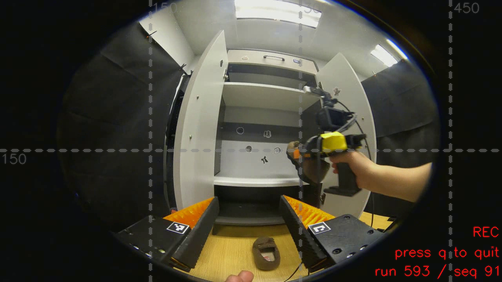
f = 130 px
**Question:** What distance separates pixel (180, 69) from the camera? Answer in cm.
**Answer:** approximately 90.1cm

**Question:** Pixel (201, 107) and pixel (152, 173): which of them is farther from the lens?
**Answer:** pixel (152, 173)

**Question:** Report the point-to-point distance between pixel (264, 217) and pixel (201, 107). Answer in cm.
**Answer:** approximately 51.6cm

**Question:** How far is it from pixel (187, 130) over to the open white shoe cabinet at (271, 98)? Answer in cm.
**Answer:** approximately 53.8cm

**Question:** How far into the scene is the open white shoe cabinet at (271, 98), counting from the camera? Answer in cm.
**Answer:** approximately 62.9cm

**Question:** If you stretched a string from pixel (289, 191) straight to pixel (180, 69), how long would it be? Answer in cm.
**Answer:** approximately 151.3cm

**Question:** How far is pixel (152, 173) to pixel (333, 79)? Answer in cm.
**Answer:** approximately 126.4cm

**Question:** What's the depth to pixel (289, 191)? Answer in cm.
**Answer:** approximately 68.2cm

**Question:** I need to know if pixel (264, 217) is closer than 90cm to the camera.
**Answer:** yes

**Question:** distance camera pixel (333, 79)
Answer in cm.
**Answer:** approximately 38.9cm

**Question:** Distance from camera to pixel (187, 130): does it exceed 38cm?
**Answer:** no

